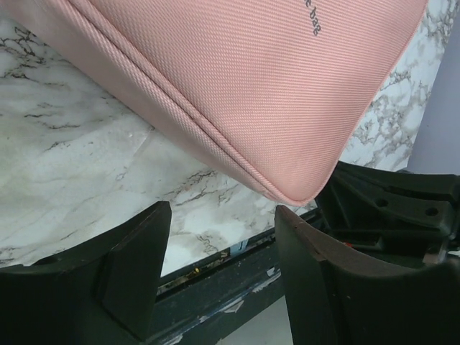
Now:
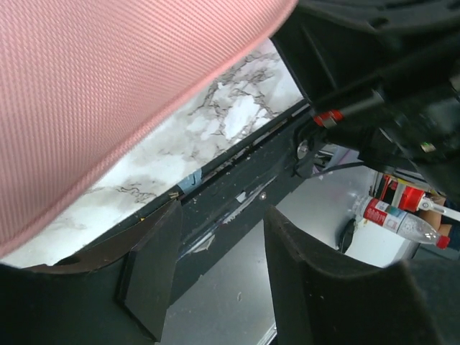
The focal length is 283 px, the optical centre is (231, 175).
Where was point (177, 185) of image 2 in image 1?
[231, 247]
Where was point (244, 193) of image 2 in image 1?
[273, 269]
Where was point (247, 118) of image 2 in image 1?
hidden
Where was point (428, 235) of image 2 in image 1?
out of view
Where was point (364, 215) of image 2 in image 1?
hidden
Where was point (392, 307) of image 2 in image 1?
on the gripper
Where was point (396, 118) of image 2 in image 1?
moved
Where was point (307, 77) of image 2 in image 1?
moved
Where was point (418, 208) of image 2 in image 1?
hidden
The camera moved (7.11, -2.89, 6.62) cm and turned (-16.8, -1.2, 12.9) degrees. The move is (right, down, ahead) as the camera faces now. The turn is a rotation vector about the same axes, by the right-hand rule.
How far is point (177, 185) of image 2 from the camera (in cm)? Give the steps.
Match in image 1: (231, 247)
Lens distortion: small
Without the rotation = (231, 247) rotated by (16.8, 1.2, -12.9) degrees = (243, 161)
Disparity in x = 243 - 177 = 66 px
Pixels from centre = 243 - 231 = 12 px
Depth = (focal length * move right - pixels from centre * move ahead) / disparity = (283 * 7.11 - 12 * 6.62) / 66 = (2012.13 - 79.44) / 66 = 1932.69 / 66 = 29.3 cm
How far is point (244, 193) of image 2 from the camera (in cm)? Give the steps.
Match in image 1: (273, 269)
Lens distortion: small
Without the rotation = (273, 269) rotated by (16.8, 1.2, -12.9) degrees = (287, 172)
Disparity in x = 287 - 244 = 43 px
Pixels from centre = 287 - 231 = 56 px
Depth = (focal length * move right - pixels from centre * move ahead) / disparity = (283 * 7.11 - 56 * 6.62) / 43 = (2012.13 - 370.72) / 43 = 1641.41 / 43 = 38.2 cm
